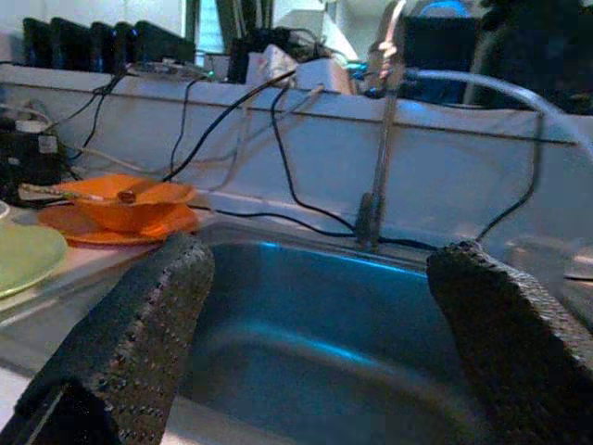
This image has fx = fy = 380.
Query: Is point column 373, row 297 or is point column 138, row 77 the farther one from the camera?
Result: Point column 138, row 77
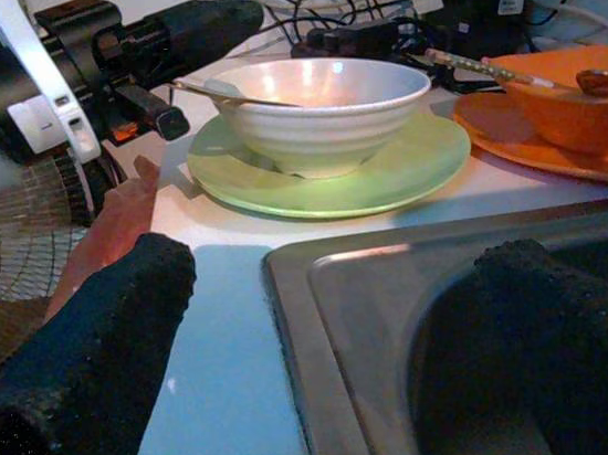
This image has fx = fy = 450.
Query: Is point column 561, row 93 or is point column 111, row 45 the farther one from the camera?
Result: Point column 561, row 93
